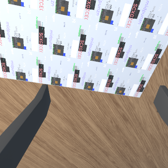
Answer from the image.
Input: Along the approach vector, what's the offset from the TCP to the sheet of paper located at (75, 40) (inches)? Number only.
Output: 4.4
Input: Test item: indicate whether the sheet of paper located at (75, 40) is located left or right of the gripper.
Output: left
